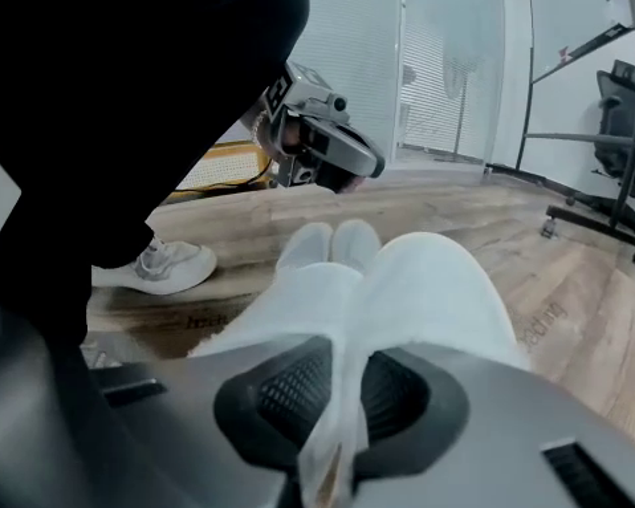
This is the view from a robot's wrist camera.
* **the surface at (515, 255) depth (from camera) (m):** 0.343
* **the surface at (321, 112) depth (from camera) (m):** 0.213
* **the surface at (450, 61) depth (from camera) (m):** 0.778
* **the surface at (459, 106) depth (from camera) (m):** 0.970
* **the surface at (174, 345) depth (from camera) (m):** 0.233
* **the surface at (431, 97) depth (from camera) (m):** 0.928
